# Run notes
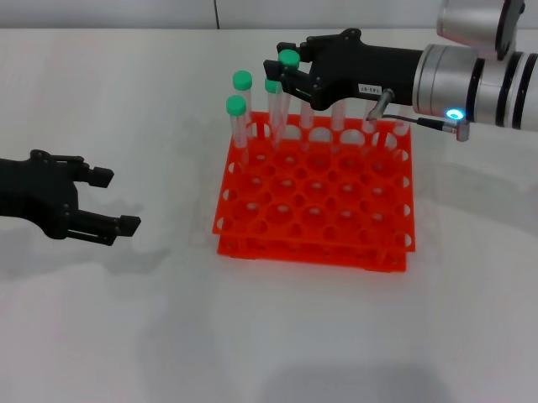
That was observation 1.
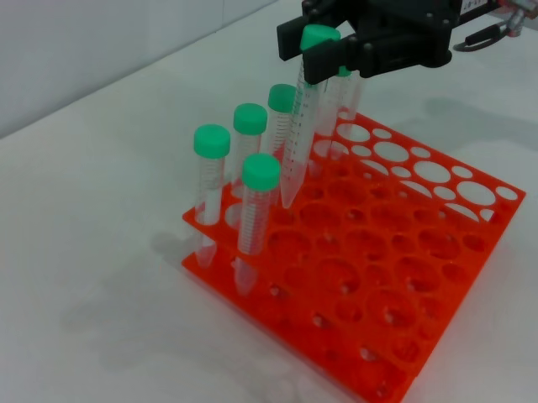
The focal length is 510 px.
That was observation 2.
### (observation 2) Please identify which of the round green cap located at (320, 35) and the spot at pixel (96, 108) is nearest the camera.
The round green cap located at (320, 35)

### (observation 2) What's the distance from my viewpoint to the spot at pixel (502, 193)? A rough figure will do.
0.43 m

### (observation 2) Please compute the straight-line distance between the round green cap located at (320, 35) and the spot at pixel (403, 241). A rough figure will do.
0.15 m

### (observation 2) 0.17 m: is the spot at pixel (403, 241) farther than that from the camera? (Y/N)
Y

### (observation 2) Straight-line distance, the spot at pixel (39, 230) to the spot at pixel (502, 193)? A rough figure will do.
0.37 m

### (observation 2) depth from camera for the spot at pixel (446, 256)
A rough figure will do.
0.35 m

